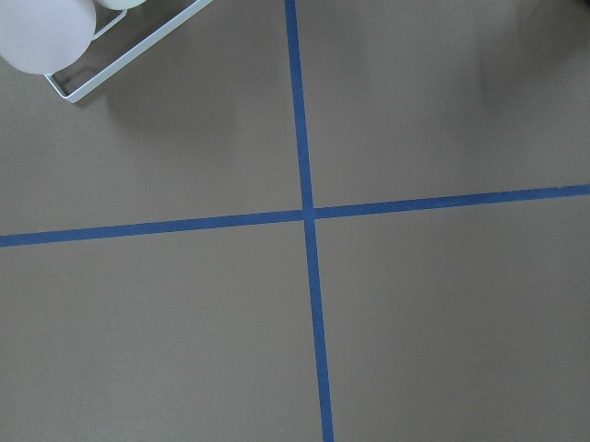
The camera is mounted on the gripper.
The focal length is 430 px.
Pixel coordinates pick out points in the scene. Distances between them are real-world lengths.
Input: how far is it the spot at pixel [510, 191] to the spot at pixel [51, 294]
Output: 16.9 inches
Input: is the spot at pixel [360, 362] further away than 9 inches from cam
Return a boolean.
Output: True
Input: Estimate the distance between the camera and the spot at pixel [218, 64].
Output: 15.4 inches
Input: How far off is the spot at pixel [431, 210] from whoever took this picture?
Output: 15.6 inches
Input: What's the 3D distance the spot at pixel [88, 261] to the spot at pixel [431, 210]?
Output: 12.5 inches
